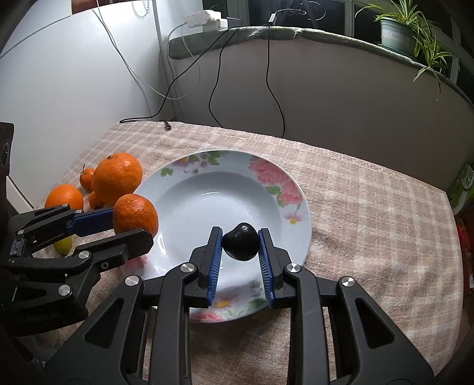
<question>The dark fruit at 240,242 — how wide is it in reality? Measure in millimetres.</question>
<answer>24 mm</answer>
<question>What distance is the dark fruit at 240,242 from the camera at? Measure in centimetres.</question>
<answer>10.9 cm</answer>
